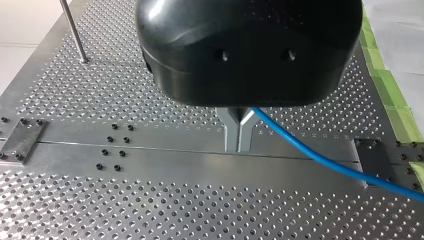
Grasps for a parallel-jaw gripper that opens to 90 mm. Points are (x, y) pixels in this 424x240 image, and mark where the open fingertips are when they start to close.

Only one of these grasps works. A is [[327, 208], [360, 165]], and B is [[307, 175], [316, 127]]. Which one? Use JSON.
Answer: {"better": "A", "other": "misses"}

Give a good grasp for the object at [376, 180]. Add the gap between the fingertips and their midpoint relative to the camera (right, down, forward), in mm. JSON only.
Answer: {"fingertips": [[338, 202], [356, 178]], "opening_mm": 33, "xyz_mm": [116, 53, 266]}

